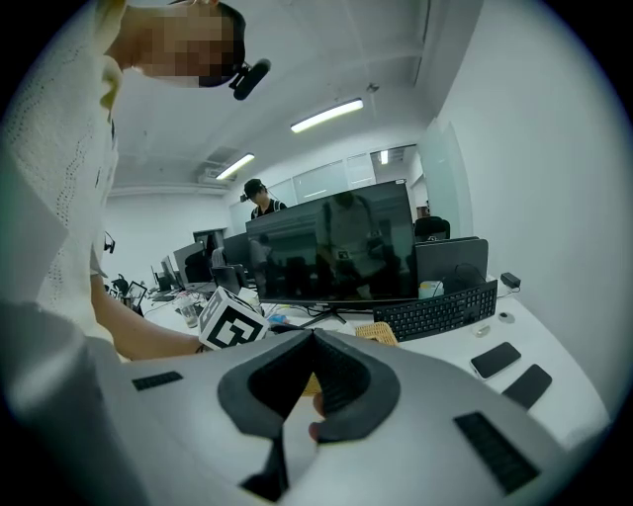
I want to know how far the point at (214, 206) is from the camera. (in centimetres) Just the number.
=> 380
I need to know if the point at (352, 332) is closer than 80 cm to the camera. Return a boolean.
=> true
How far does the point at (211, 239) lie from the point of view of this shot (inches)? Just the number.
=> 152
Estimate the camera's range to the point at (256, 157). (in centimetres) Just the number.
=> 319
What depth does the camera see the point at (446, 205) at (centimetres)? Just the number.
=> 167
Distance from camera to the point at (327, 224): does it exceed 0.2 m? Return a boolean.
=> true
